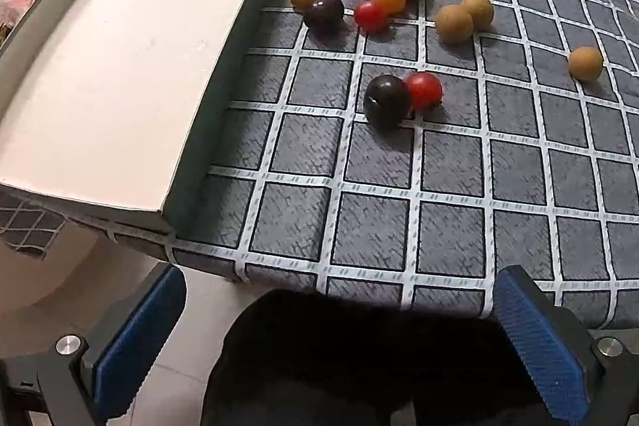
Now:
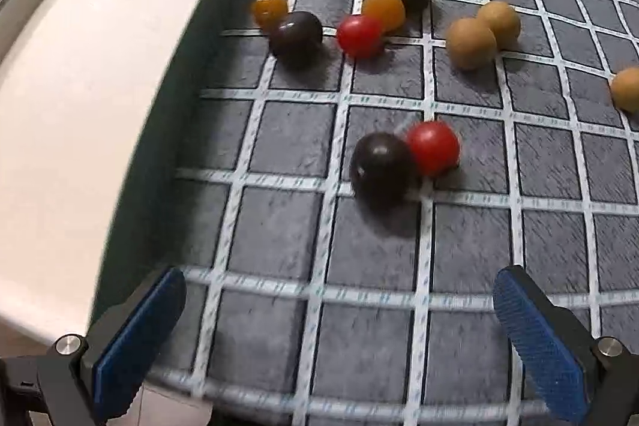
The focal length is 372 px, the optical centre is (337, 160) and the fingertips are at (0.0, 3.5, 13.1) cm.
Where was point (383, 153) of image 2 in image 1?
[387, 87]
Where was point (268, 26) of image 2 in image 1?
[302, 5]
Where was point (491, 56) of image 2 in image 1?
[469, 33]
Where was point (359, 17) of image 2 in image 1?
[371, 1]
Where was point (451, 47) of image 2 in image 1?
[439, 26]
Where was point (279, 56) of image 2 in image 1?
[310, 26]
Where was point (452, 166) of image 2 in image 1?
[437, 104]
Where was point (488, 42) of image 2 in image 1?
[466, 22]
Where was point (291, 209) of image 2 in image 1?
[319, 129]
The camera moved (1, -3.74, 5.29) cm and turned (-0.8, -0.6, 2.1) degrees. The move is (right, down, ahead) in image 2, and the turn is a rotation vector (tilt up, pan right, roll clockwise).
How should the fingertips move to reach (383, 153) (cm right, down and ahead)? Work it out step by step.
Match in image 1: (387, 87)
Lens distortion: small
Corrected for the turn = (387, 87) rotated by (0.8, 0.6, -2.1) degrees = (388, 80)
Parallax in y = 80 - 153 = -73 px
Pixels from centre = 80 - 160 = -80 px
Depth = (focal length * move down - pixels from centre * move ahead) / parallax = (372 * (-3.74) - (-80) * 5.29) / (-73) = (-1391.28 - (-423.2)) / (-73) = -968.08 / (-73) = 13.3 cm
Right of the camera = (x - centre x) * depth / focal length = (383 - 337) * 13.3 / 372 = 1.6 cm
Down from the camera = (y - centre y) * depth / focal length = (153 - 160) * 13.3 / 372 = -0.3 cm
From the fingertips = (right, down, depth) - fingertips = (1.6, -0.3, 13.3) - (0.0, 3.5, 13.1) = (1.6, -3.8, 0.2) cm
Between the fingers? no
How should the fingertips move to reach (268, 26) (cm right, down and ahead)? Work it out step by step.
Match in image 1: (302, 5)
Lens distortion: small
Corrected for the turn = (302, 5) rotated by (0.8, 0.6, -2.1) degrees = (300, 0)
Parallax in x = 300 - 268 = 32 px
Pixels from centre = 300 - 337 = -37 px
Depth = (focal length * move right - pixels from centre * move ahead) / parallax = (372 * 1 - (-37) * 5.29) / 32 = (372 - (-195.73)) / 32 = 567.73 / 32 = 17.7 cm
Right of the camera ~ -3.5 cm
Down from the camera ~ -6.8 cm
From the fingertips = (right, down, depth) - fingertips = (-3.5, -6.8, 17.7) - (0.0, 3.5, 13.1) = (-3.5, -10.3, 4.6) cm
Between the fingers? no
